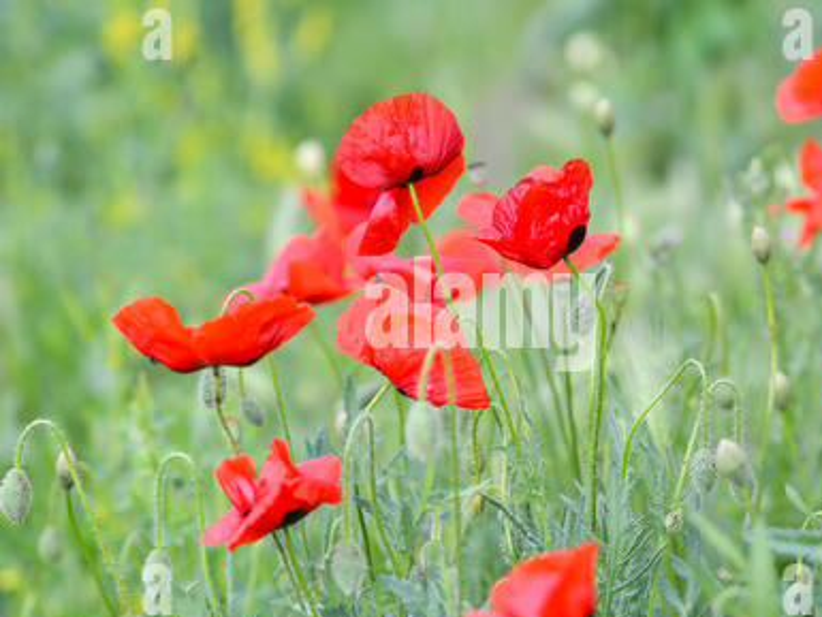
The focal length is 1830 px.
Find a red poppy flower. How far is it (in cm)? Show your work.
Position in the image: (214, 334)
Edge pixels: (127, 336), (312, 317)
Size in the image = √((312 − 127)² + (336 − 317)²) = 186 px
Physical size ≈ 6.2 cm
Distance = focal length × physical size / size in the image = 1830 × 6.2 / 186 = 61.0 cm
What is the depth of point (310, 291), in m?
0.708
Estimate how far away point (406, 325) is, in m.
0.612
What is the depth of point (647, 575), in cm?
64.3
